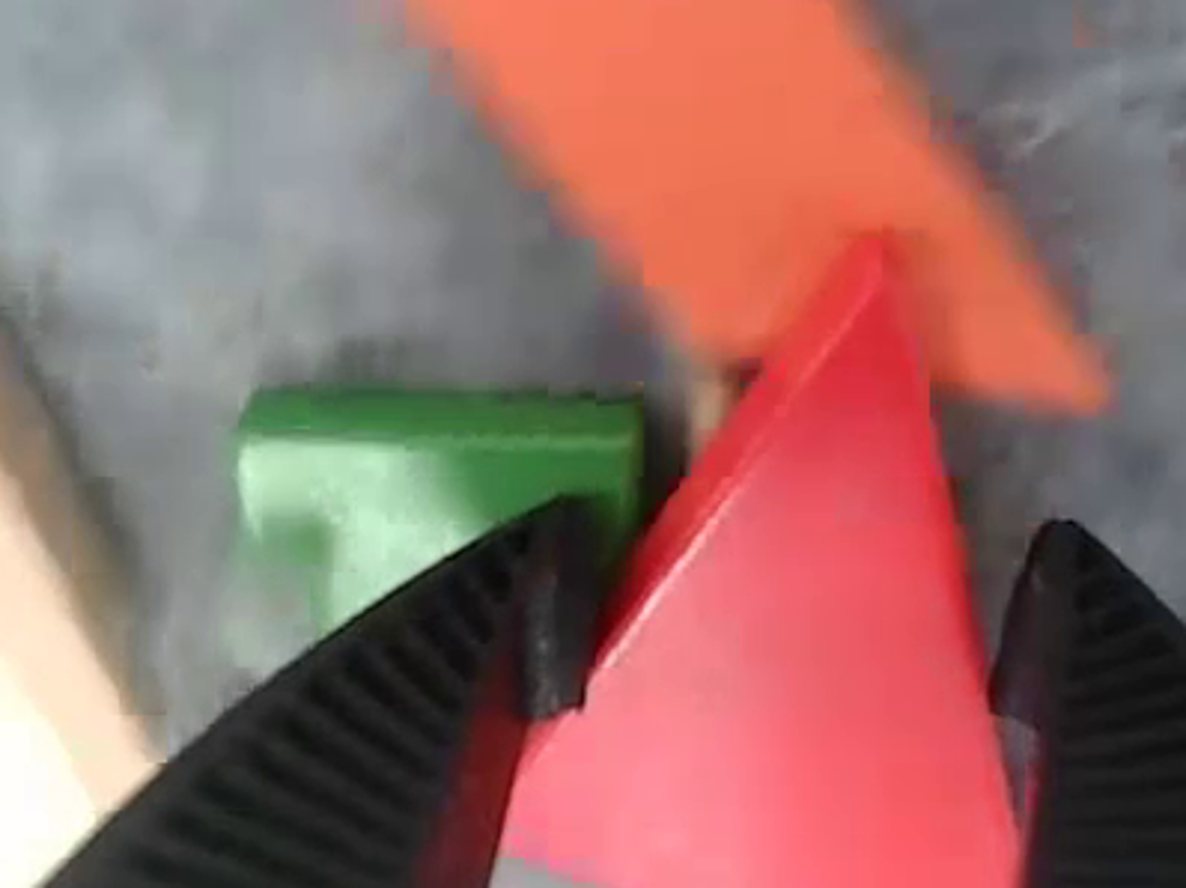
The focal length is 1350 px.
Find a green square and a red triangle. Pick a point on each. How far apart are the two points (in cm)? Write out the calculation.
Green square: at (368, 484), depth ≈ 11.7 cm
Red triangle: at (773, 773), depth ≈ 11.7 cm
Gap in the image plane ≈ 4.3 cm
Depth gap = 11.7 - 11.7 = 0.0 cm
Total distance = √(gap in the image plane² + depth gap²) = √(4.3² + 0.0²) = 4.3 cm
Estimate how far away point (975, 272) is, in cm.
10.5
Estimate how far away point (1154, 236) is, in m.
0.109
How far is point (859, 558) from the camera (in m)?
0.107
